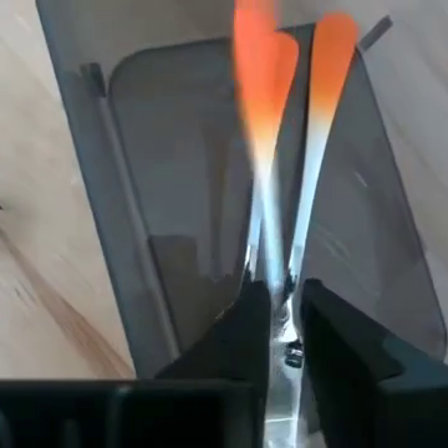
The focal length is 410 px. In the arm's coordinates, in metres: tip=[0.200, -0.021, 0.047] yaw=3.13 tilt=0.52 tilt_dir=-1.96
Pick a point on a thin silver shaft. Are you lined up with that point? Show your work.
Thin silver shaft: at (274, 253)
Spot straight below the gripper: (245, 288)
Offset right in the image ≈ 0.010 m
Offset up in the image ≈ 0.014 m
Image right, in the arm's axes = (cos(yaw), sin(yaw)) = (cos(3.13), sin(3.13)) = (-1.000, 0.012)
Image up, in the arm's axes = (-sin(yaw), cos(yaw)) = (-0.012, -1.000)
Move = offset right × image right + offset up × image up = 0.010 × (-1.000, 0.012) + 0.014 × (-0.012, -1.000) = (-0.010, -0.014) m
Goal = tip + move = (0.200, -0.021) + (-0.010, -0.014) = (0.190, -0.035) m
Distance to move = √((-0.010)² + (-0.014)²) = 0.017 m
Lined up (within 0.02 m)? 0.017 < 0.02, so yes
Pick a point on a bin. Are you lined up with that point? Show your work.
Bin: at (416, 250)
Spot straight below the gripper: (245, 288)
Offset right in the image ≈ 0.084 m
Offset up in the image ≈ 0.017 m
Image right, in the arm's axes = (cos(yaw), sin(yaw)) = (cos(3.13), sin(3.13)) = (-1.000, 0.012)
Image up, in the arm's axes = (-sin(yaw), cos(yaw)) = (-0.012, -1.000)
Move = offset right × image right + offset up × image up = 0.084 × (-1.000, 0.012) + 0.017 × (-0.012, -1.000) = (-0.084, -0.016) m
Goal = tip + move = (0.200, -0.021) + (-0.084, -0.016) = (0.116, -0.037) m
Distance to move = √((-0.084)² + (-0.016)²) = 0.086 m
Lined up (within 0.02 m)? 0.086 ≥ 0.02, so no
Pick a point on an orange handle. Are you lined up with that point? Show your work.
Orange handle: at (260, 67)
Spot straight below the gripper: (245, 288)
Offset right in the image ≈ 0.004 m
Offset up in the image ≈ 0.095 m
Image right, in the arm's axes = (cos(yaw), sin(yaw)) = (cos(3.13), sin(3.13)) = (-1.000, 0.012)
Image up, in the arm's axes = (-sin(yaw), cos(yaw)) = (-0.012, -1.000)
Move = offset right × image right + offset up × image up = 0.004 × (-1.000, 0.012) + 0.095 × (-0.012, -1.000) = (-0.005, -0.095) m
Goal = tip + move = (0.200, -0.021) + (-0.005, -0.095) = (0.195, -0.116) m
Distance to move = √((-0.005)² + (-0.095)²) = 0.095 m
Lined up (within 0.02 m)? 0.095 ≥ 0.02, so no
